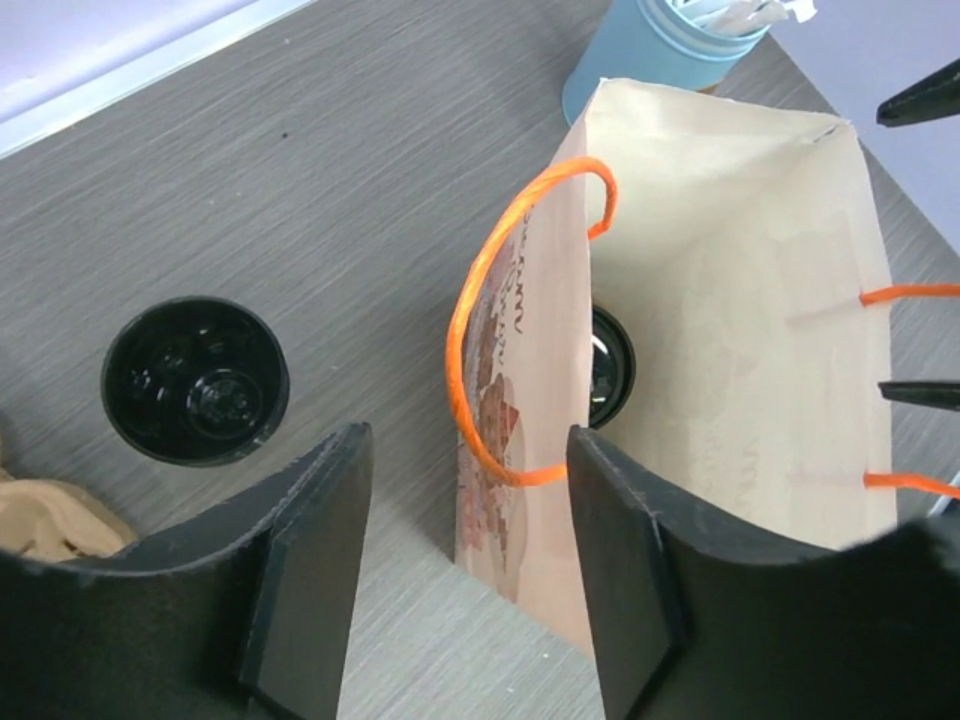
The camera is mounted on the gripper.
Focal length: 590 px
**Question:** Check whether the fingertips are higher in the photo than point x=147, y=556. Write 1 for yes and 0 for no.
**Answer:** 1.

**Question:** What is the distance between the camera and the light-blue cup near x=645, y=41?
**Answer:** 16.6 inches.

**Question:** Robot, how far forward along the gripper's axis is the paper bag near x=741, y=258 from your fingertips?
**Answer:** 6.2 inches.

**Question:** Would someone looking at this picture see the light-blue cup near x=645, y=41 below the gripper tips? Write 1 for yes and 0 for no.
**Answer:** 0.

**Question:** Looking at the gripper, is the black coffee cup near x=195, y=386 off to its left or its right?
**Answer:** Left.

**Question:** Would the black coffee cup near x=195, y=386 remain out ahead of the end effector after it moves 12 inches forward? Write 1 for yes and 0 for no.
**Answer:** 0

